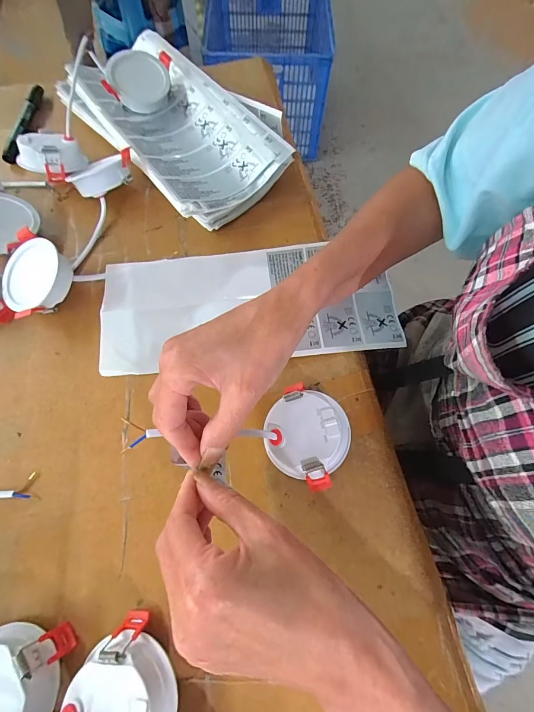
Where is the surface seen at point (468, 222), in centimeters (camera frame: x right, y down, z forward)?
(15.5, -10.2, 26.2)

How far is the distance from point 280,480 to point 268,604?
0.135 metres

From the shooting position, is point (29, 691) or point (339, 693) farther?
point (29, 691)

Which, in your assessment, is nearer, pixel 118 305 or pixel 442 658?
pixel 442 658

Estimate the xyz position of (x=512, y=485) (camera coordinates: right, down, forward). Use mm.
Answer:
(149, 78, 207)

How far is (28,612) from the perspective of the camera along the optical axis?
24.7cm

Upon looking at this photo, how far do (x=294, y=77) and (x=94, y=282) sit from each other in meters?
1.421

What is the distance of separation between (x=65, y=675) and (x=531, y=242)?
0.405 meters

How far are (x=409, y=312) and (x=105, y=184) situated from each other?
16.52 inches

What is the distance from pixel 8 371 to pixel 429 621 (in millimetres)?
408

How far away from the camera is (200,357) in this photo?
194mm

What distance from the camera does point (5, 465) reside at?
11.27 inches

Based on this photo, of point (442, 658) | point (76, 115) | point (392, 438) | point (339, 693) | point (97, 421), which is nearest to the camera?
point (339, 693)

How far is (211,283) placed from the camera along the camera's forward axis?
35.1cm

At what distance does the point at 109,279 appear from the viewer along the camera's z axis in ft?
1.159

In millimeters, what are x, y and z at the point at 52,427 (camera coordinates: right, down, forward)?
(-190, 63, 301)

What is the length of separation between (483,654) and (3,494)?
1.589 ft

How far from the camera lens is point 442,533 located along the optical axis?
33.4 cm

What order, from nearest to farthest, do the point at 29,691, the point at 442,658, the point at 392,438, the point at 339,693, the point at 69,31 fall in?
1. the point at 339,693
2. the point at 29,691
3. the point at 442,658
4. the point at 392,438
5. the point at 69,31

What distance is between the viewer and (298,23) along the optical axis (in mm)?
1802

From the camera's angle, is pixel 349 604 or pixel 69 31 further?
pixel 69 31

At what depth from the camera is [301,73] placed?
51.65 inches

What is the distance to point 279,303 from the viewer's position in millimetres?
209
